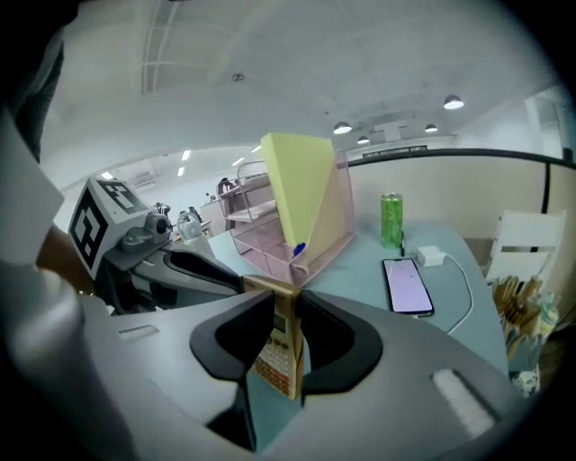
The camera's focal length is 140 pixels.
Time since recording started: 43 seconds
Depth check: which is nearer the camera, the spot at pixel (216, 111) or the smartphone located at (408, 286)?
The smartphone located at (408, 286)
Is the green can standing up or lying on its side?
Standing upright
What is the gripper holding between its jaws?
A small, flat tan object
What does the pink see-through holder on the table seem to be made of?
It seems to be made of clear, pink-tinted plastic.
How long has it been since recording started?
43 seconds
